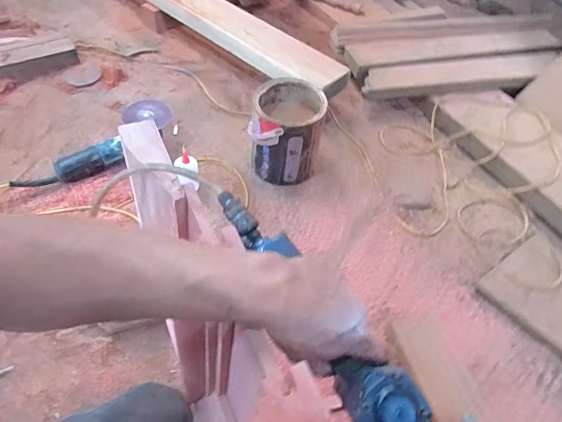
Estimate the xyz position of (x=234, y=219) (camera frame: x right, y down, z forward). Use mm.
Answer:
(-46, 8, 413)

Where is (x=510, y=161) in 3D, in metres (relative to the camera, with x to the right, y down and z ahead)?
(0.606, -0.131, 1.110)

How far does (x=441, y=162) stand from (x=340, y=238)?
0.415 metres

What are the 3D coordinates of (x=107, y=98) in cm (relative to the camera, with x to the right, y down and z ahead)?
(-51.2, -33.4, 124.3)

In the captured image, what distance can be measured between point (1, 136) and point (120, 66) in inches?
16.59

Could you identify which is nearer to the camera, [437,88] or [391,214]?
[391,214]

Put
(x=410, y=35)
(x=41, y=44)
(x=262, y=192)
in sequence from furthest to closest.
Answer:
(x=410, y=35) → (x=41, y=44) → (x=262, y=192)

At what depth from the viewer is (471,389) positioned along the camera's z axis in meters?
0.778

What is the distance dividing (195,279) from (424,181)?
0.940m

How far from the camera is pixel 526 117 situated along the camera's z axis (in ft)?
4.032

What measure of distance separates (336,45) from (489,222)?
0.747 m

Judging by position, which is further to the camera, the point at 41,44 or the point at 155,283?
the point at 41,44

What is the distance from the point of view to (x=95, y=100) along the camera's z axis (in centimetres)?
123.2

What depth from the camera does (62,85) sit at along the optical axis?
124.5cm

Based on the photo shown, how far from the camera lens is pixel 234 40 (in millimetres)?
1296

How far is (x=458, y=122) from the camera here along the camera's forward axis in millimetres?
1208

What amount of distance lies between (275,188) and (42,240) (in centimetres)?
78.8

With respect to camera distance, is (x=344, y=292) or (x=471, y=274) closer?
(x=344, y=292)

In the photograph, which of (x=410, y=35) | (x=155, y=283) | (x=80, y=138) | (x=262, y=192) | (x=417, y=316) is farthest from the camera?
(x=410, y=35)

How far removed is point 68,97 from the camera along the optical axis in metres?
1.232

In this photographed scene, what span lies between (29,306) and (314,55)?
106.9cm

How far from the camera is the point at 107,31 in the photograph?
150.0 cm

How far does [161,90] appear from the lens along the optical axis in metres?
1.275
